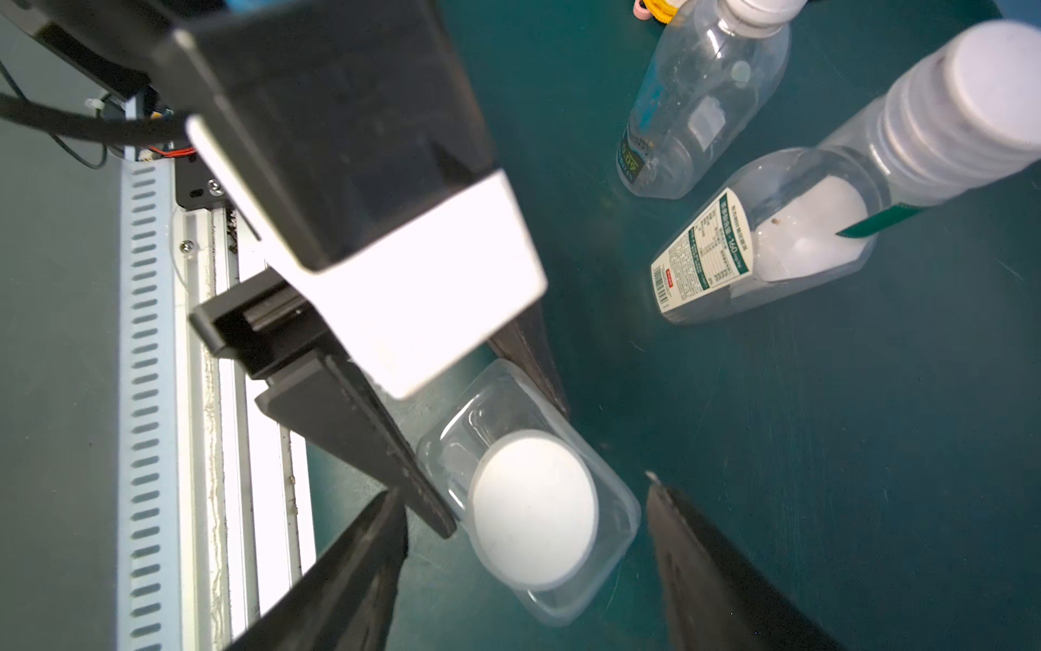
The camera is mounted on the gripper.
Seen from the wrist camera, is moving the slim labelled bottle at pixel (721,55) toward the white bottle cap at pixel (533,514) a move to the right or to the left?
left
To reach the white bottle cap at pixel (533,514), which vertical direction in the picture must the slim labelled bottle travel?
down
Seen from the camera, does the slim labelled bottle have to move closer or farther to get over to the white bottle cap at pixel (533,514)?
closer
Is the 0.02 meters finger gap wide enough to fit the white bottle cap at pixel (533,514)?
no
